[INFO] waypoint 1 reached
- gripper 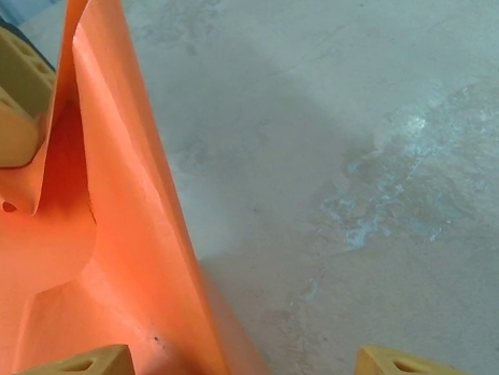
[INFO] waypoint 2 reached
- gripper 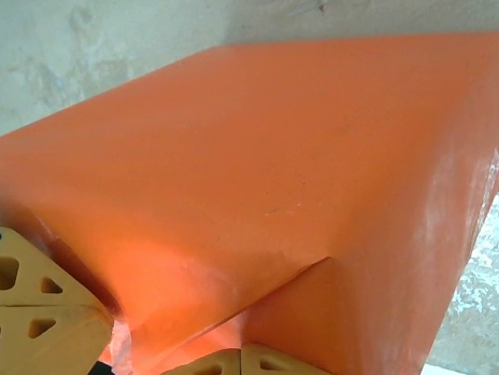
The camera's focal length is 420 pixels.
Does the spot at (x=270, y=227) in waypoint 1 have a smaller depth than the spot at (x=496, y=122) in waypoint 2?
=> No
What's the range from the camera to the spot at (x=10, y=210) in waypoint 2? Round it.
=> 12 cm
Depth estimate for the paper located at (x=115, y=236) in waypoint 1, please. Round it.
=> 10 cm
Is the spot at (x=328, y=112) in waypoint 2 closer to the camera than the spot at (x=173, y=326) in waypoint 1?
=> No
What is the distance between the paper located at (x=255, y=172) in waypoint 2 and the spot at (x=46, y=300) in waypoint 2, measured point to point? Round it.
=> 6 cm
